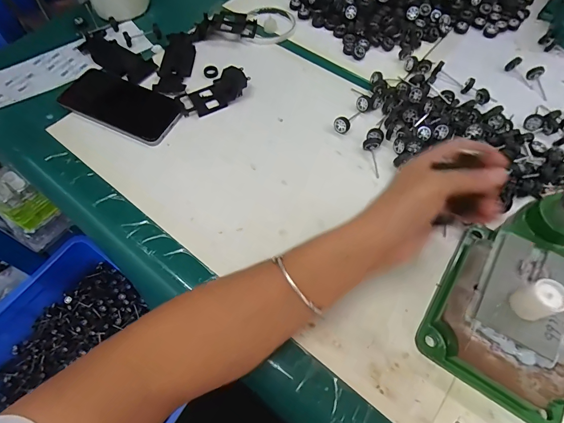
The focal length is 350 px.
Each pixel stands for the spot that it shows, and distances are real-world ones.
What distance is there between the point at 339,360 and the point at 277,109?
0.304 m

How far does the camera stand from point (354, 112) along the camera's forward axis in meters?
0.449

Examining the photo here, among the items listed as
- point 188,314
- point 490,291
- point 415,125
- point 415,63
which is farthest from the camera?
point 415,63

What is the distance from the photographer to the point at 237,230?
37.0cm

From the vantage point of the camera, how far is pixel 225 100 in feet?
1.497

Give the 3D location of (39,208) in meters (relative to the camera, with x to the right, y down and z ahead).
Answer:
(-0.520, -0.007, 0.716)

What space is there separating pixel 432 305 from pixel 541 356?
8.4cm

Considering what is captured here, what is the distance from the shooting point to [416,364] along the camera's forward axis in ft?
1.019

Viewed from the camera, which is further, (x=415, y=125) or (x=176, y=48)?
(x=176, y=48)

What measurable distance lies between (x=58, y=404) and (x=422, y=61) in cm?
53.9

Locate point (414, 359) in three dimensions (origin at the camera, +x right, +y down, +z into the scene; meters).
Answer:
(0.116, 0.131, 0.313)

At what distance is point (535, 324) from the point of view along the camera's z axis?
0.954 feet

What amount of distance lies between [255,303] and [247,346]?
35mm

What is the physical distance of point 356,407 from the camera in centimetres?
29.3

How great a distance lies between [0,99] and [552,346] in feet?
2.153

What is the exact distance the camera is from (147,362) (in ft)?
0.814

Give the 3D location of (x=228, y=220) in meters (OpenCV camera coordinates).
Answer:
(-0.059, 0.010, 0.374)

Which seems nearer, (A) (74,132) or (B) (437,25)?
(A) (74,132)

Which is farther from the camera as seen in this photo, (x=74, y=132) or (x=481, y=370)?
(x=74, y=132)

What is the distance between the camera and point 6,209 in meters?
0.662

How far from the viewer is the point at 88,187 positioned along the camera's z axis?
0.386m

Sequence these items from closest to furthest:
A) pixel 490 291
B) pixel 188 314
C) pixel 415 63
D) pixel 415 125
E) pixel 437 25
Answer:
pixel 188 314
pixel 490 291
pixel 415 125
pixel 415 63
pixel 437 25

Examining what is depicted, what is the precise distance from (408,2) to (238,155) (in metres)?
0.356
